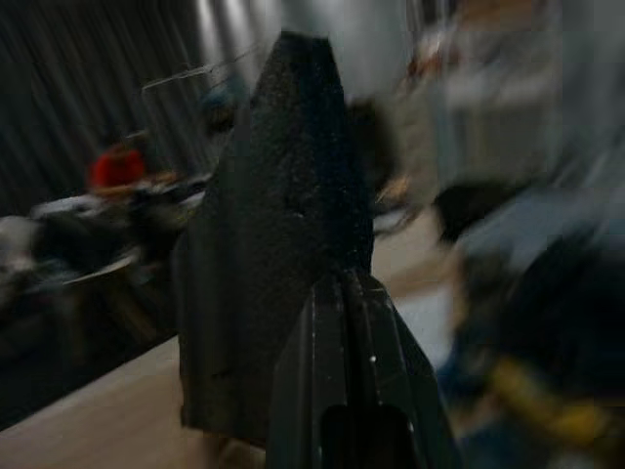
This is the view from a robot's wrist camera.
- camera proximity point (x=312, y=134) vs point (x=519, y=410): point (x=312, y=134)
- range offset point (x=263, y=208) behind point (x=404, y=358) (cm): 7
- point (x=377, y=354) distance from lens (cm): 7
- 3D distance between point (x=335, y=388) and point (x=519, y=410) (cm): 21
